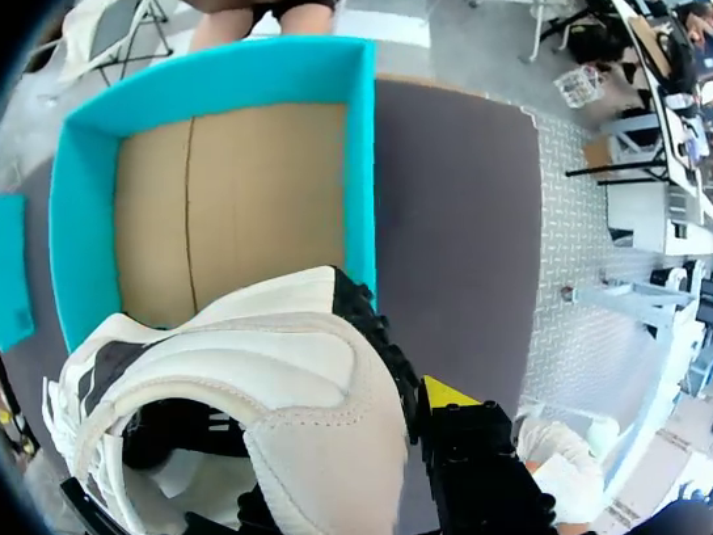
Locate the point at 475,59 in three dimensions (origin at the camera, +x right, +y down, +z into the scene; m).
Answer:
(0.579, -1.133, 1.070)

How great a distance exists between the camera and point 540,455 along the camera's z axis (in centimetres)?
68.0

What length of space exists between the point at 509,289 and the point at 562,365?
5.410 ft

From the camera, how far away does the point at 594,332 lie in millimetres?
1412

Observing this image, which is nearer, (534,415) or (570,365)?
(534,415)

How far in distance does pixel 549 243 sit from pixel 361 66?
58.95 inches

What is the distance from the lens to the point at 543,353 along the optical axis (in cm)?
135.2

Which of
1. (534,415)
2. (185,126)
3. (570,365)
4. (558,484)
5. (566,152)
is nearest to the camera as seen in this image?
(185,126)

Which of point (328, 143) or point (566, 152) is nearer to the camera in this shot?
point (328, 143)

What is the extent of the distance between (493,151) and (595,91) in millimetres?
1542

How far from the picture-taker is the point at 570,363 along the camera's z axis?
1.42 metres

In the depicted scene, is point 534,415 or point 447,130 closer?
point 447,130

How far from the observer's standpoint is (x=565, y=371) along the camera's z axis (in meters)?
1.42

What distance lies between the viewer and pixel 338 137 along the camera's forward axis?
0.32m

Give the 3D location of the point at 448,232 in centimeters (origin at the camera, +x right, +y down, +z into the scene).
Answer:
(12.6, -4.9, 36.2)

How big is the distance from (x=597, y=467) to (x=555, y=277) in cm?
109.6

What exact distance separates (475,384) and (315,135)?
1.466 ft

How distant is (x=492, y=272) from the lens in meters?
0.38

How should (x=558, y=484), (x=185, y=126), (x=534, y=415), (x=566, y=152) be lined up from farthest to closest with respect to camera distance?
(x=566, y=152) > (x=534, y=415) > (x=558, y=484) > (x=185, y=126)

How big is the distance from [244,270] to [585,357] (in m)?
2.22

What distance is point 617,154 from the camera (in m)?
0.98

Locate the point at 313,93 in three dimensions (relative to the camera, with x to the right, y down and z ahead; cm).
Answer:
(-5.8, -20.6, 28.1)

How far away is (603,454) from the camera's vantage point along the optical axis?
519 millimetres
